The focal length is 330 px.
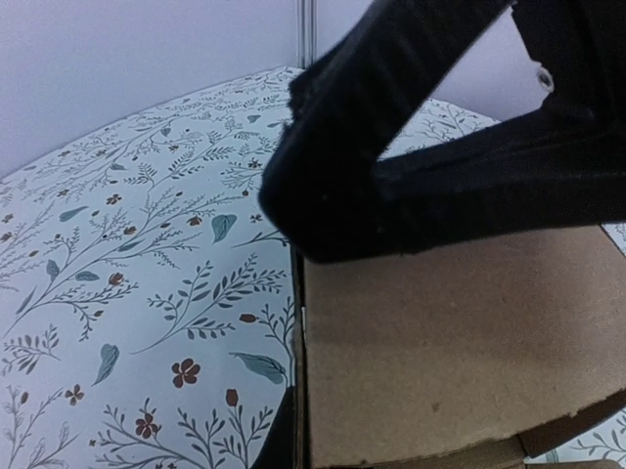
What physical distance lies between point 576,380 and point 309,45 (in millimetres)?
779

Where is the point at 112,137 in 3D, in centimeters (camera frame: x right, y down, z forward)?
(-27.5, -12.9, 39.7)

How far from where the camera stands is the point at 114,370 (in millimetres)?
152

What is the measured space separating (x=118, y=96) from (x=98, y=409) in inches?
18.49

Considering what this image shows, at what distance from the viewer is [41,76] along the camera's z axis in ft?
1.058

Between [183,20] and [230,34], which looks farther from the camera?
[230,34]

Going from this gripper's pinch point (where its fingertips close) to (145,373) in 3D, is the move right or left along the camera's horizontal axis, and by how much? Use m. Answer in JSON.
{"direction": "left", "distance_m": 0.089}

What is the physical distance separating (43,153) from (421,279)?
52.9 centimetres

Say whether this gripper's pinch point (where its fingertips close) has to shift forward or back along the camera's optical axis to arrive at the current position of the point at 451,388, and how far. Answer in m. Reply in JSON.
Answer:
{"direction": "back", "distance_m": 0.041}

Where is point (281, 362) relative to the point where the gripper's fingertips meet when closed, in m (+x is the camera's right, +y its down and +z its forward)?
(-0.015, 0.016, 0.071)

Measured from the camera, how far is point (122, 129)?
1.373ft

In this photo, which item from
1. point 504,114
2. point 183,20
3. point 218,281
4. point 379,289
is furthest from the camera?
point 504,114

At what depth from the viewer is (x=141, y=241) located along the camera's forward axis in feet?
0.765

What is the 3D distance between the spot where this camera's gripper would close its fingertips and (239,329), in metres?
0.095

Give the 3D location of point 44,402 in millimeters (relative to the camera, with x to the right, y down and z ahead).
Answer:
(-149, 97, 129)

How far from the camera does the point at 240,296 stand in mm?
197

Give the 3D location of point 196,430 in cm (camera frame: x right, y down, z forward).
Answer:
(-5.4, 9.5, 13.2)

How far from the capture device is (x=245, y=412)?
0.463 feet

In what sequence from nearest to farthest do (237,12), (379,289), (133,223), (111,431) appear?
(379,289)
(111,431)
(133,223)
(237,12)

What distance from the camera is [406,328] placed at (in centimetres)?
6.3

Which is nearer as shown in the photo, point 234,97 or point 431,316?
point 431,316

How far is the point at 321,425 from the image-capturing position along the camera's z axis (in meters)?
0.048

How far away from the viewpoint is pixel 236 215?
25.9 centimetres

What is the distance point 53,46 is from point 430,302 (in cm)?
52.7

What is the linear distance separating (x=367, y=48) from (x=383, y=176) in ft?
0.066

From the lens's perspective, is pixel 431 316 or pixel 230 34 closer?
pixel 431 316

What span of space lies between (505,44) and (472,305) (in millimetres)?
561
